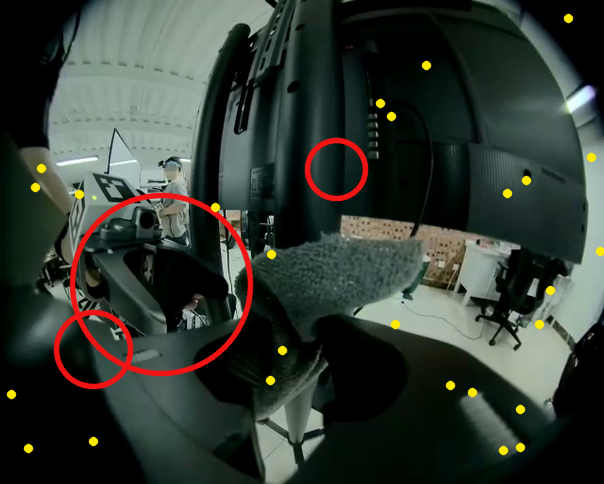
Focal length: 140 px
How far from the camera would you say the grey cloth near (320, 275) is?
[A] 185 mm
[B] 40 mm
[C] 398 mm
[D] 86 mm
D
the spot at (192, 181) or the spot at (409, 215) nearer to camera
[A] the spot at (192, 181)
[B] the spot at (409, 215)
B
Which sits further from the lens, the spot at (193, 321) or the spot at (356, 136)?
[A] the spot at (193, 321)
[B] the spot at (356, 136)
A
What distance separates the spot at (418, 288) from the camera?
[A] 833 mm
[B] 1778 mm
B
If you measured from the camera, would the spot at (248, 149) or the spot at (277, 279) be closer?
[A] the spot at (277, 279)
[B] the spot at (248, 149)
A
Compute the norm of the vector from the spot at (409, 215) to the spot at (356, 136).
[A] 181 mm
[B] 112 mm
B
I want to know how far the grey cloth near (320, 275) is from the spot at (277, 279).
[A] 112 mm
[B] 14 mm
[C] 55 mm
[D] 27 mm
D
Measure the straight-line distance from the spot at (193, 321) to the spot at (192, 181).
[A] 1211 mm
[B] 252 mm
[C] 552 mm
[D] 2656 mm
C
